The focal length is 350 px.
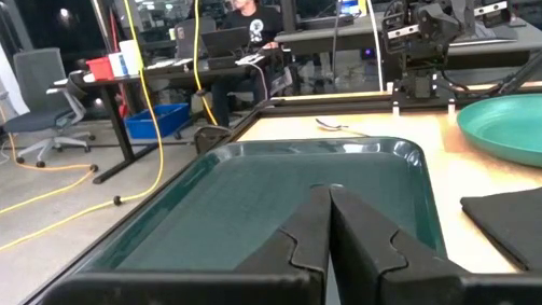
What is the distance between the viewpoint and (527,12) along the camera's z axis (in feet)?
10.189

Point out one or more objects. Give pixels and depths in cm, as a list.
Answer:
- person (241, 10): 258.4 cm

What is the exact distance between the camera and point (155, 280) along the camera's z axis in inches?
1.41

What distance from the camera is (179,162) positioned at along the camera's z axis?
9.554ft

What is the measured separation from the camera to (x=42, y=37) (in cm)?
410.4

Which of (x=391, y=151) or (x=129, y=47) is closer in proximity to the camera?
(x=391, y=151)

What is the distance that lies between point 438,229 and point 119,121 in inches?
120.77

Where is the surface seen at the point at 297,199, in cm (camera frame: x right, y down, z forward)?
(3.5, 6.0, 44.7)

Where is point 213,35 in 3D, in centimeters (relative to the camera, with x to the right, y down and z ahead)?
(-36.0, -74.9, 222.9)

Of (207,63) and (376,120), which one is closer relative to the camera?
(376,120)

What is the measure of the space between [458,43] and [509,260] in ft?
2.590

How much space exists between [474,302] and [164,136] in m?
3.586

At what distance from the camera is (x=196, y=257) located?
372mm

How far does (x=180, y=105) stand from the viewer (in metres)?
3.651

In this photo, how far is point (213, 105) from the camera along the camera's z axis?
104.37 inches

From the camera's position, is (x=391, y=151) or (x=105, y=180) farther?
(x=105, y=180)

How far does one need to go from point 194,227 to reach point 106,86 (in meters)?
2.639

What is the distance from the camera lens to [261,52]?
2234 mm
